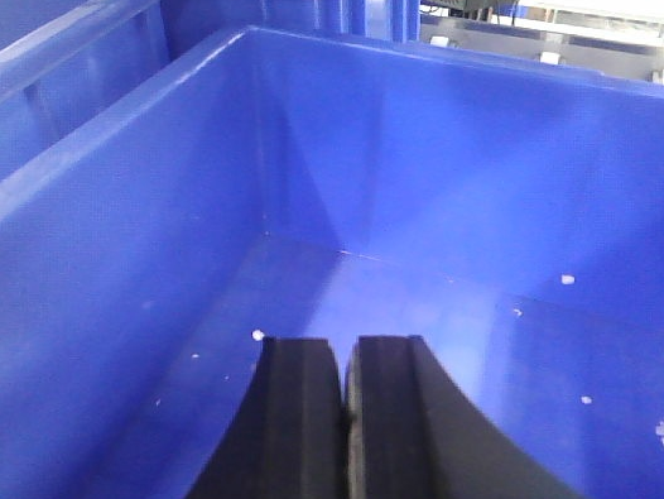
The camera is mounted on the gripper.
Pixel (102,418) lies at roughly 342mm from the camera.
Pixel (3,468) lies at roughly 280mm from the camera.
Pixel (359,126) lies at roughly 418mm from the camera.
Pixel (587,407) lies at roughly 383mm from the camera.
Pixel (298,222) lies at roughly 483mm from the camera.
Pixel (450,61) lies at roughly 373mm from the camera.
